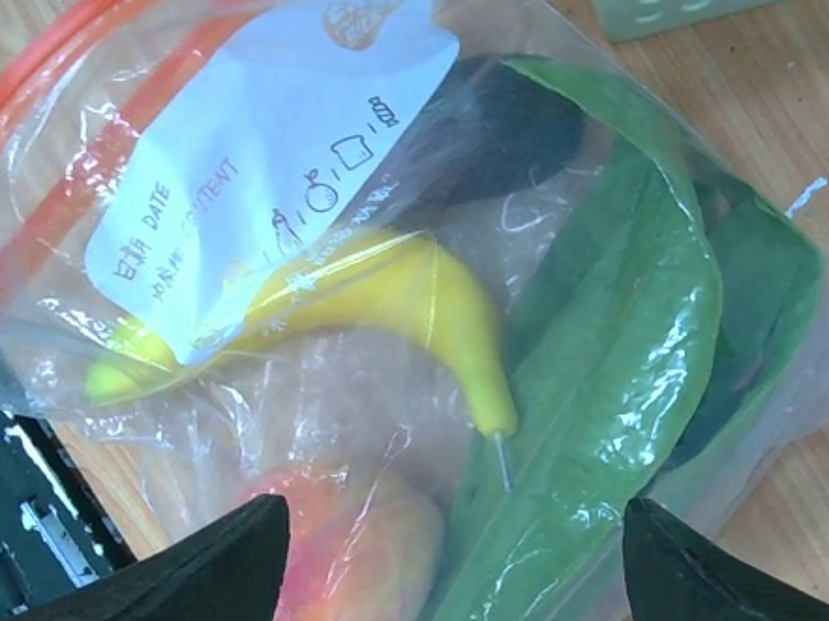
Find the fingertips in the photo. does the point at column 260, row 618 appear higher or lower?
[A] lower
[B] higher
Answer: [A]
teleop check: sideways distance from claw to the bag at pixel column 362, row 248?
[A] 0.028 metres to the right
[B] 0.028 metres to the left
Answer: [B]
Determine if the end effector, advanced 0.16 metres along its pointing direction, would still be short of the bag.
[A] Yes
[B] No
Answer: [B]
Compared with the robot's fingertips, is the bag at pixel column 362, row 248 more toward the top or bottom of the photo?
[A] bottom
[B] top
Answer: [B]
